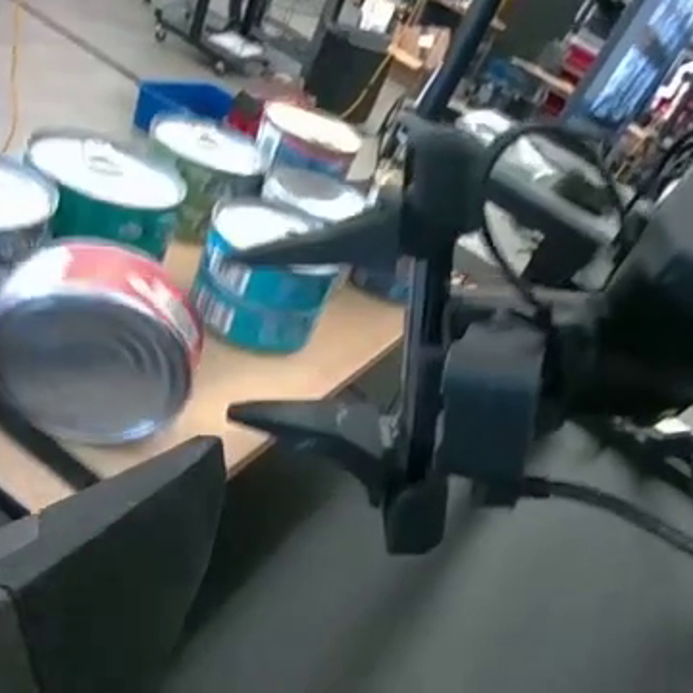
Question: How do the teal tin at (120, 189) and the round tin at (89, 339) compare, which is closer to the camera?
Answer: the round tin

